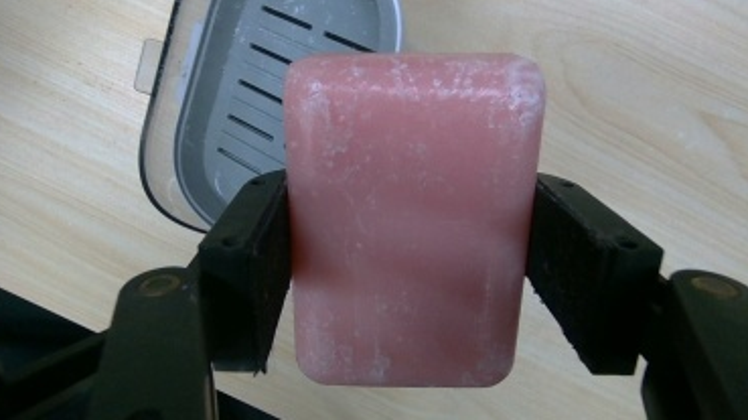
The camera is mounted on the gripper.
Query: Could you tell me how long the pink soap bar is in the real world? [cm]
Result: 6.6
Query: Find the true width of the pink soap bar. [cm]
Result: 4.5
